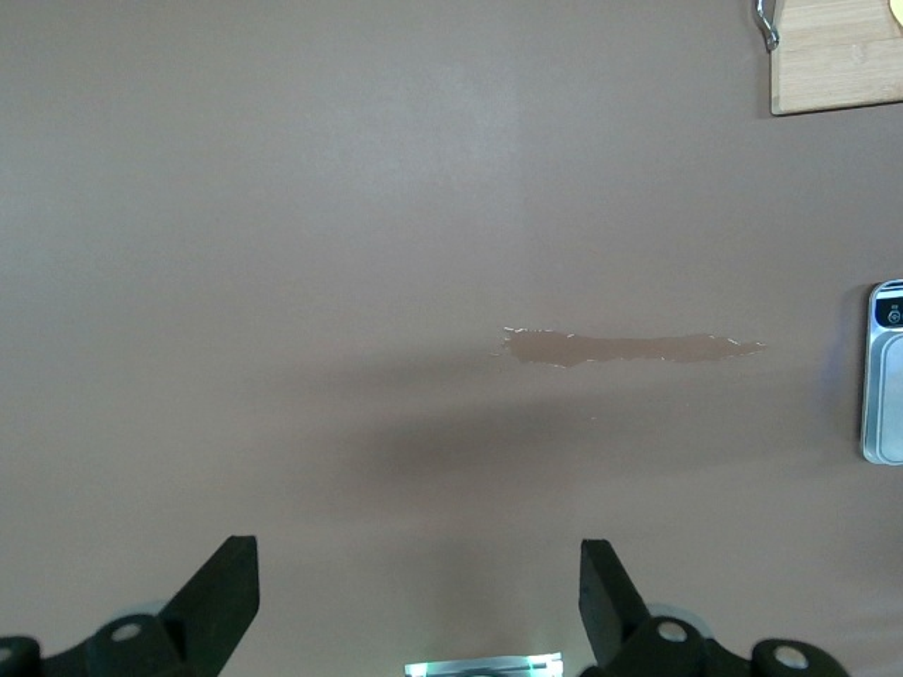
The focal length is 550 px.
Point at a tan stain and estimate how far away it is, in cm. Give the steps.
Location: (543, 346)
Edges: (505, 345), (749, 354)
Span in pixels = √((749 - 505)² + (354 - 345)²) = 244 px
True span ≈ 26.5 cm
Depth = focal length · true span / span in pixels = 550 · 26.5 / 244 = 59.7 cm
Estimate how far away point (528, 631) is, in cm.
66.1
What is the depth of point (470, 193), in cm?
55.5
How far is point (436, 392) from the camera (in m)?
0.599
